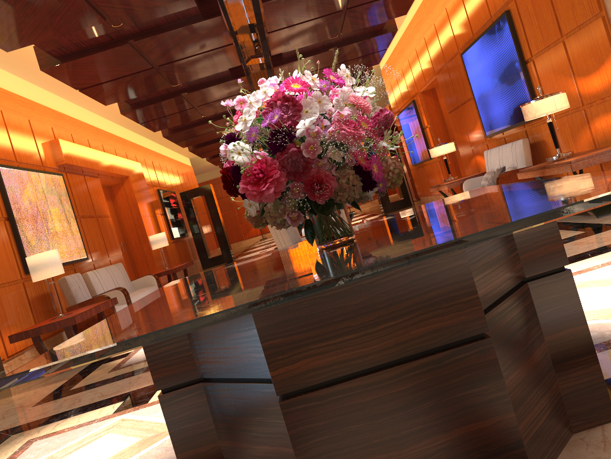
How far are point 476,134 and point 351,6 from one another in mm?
3610

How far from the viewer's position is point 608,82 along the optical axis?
5.60 metres

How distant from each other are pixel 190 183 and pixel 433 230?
19961 millimetres

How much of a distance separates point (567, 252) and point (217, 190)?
2556cm

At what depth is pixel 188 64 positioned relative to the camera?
7667mm

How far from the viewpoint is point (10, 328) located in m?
6.41

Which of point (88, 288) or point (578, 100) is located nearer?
point (578, 100)

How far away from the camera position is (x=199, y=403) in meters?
1.71

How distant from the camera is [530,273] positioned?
1714 millimetres

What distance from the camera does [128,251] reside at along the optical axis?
40.9ft

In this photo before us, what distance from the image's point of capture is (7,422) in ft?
14.1

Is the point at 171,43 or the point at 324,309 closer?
the point at 324,309

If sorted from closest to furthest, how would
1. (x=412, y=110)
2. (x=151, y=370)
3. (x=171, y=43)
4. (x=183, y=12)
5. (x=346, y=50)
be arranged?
(x=151, y=370)
(x=183, y=12)
(x=171, y=43)
(x=346, y=50)
(x=412, y=110)

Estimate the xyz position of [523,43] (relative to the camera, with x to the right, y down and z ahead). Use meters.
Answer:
(2.78, -2.37, 7.06)

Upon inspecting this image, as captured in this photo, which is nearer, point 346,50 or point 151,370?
point 151,370

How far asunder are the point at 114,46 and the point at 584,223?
17.4 feet

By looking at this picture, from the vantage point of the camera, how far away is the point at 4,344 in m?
6.22

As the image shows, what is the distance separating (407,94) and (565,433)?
1253 centimetres

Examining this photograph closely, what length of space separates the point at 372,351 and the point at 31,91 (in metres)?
9.32

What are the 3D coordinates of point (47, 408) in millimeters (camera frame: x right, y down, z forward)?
(-1991, 1381, 4348)

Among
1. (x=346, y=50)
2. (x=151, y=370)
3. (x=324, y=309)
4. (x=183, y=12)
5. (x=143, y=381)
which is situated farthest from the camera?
(x=346, y=50)

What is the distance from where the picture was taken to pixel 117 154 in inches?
495

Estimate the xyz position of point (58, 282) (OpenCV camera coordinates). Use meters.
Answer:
(-3.18, 0.68, 7.21)
